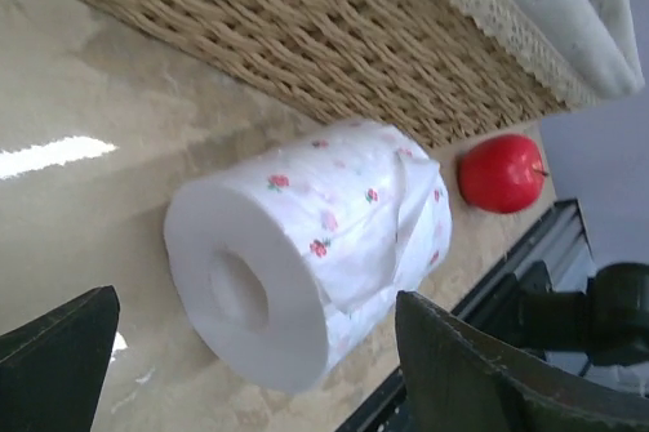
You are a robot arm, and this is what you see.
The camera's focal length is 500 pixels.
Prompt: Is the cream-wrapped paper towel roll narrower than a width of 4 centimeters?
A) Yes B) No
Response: B) No

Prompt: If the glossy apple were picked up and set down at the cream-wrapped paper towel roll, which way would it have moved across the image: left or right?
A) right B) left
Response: B) left

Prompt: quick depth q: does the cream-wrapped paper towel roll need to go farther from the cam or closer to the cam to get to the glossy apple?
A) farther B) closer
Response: A) farther

